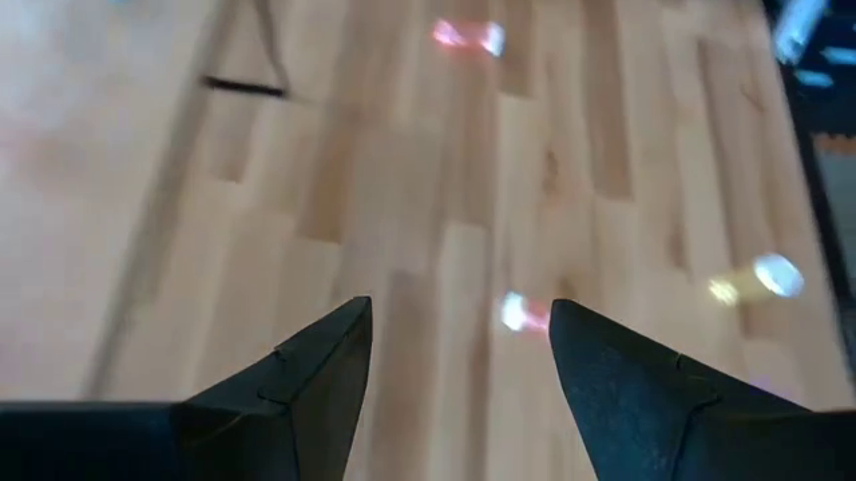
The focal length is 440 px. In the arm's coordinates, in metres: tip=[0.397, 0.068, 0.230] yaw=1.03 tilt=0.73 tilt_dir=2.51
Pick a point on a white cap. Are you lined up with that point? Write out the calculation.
White cap: pixel (777, 273)
Where the gripper would land if lowered vertically: (420, 383)
Offset right in the picture ≈ 0.267 m
Offset up in the picture ≈ 0.075 m
Picture right, in the arm's axes = (cos(yaw), sin(yaw)) = (cos(1.03), sin(1.03)) = (0.515, 0.857)
Picture up, in the arm's axes = (-sin(yaw), cos(yaw)) = (-0.857, 0.515)
Move = offset right × picture right + offset up × picture up = 0.267 × (0.515, 0.857) + 0.075 × (-0.857, 0.515) = (0.073, 0.267) m
Target = tip + move = (0.397, 0.068) + (0.073, 0.267) = (0.470, 0.335) m
Length of the move = √(0.073² + 0.267²) = 0.277 m
Lined up (within 0.02 m)? 0.277 ≥ 0.02, so no
